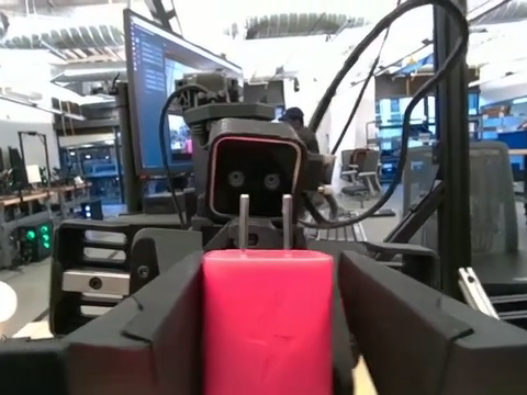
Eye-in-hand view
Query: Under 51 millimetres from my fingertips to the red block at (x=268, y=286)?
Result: yes
